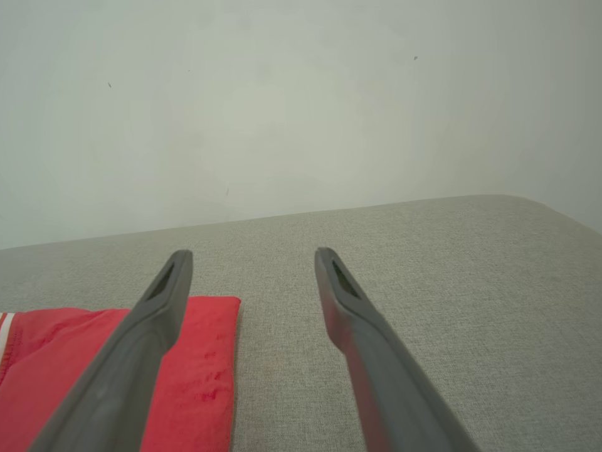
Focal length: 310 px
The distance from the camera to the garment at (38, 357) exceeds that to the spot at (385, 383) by 13.6 cm.
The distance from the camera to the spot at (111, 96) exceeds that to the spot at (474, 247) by 22.9 cm.
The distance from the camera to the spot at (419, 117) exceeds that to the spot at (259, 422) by 42.8 cm.
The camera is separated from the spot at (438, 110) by 61.2 cm.
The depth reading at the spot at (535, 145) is 64.0 cm.
